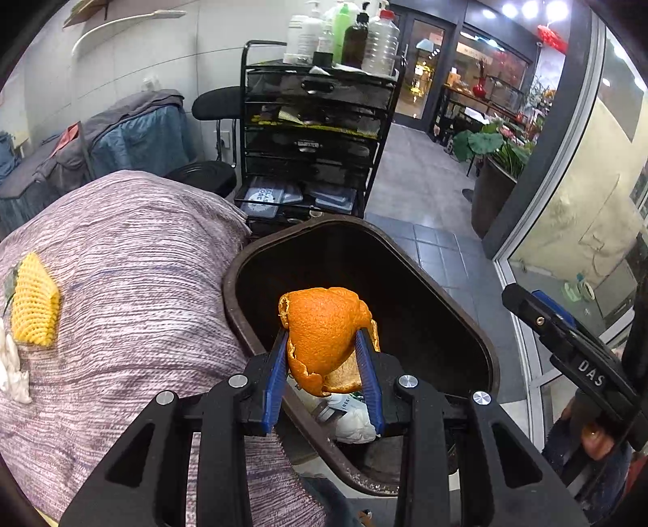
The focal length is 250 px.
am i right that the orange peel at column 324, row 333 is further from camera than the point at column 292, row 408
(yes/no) No
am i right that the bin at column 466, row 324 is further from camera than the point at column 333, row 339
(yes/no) Yes
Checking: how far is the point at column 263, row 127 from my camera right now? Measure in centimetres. 51.7 centimetres.
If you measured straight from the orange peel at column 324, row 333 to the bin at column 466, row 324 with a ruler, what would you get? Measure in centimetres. Approximately 21.6 centimetres.
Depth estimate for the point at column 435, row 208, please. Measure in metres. Looks like 1.792 metres.
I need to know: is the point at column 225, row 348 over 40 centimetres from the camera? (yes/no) No
